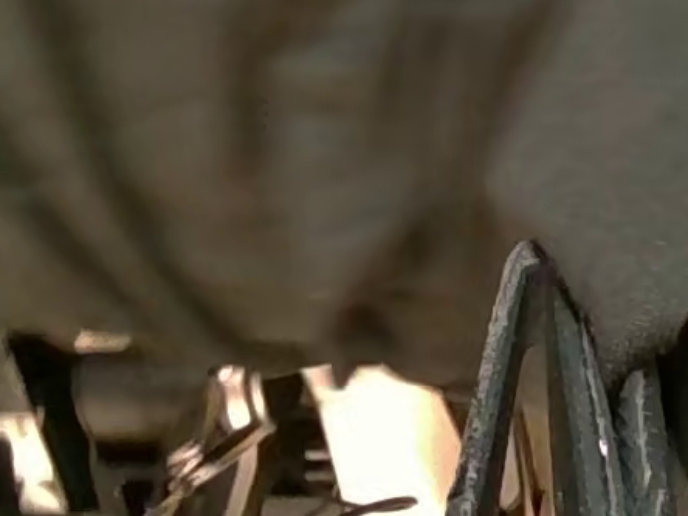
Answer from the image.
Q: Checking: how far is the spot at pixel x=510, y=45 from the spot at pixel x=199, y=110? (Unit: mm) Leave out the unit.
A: 84
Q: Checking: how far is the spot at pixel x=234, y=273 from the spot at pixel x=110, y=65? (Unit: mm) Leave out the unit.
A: 62
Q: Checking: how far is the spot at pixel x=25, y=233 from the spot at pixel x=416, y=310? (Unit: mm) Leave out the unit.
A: 118
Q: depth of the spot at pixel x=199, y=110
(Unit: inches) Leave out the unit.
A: 9.8
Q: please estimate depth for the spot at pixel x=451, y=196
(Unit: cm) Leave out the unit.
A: 23.5
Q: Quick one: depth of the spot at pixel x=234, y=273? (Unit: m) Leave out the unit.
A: 0.277
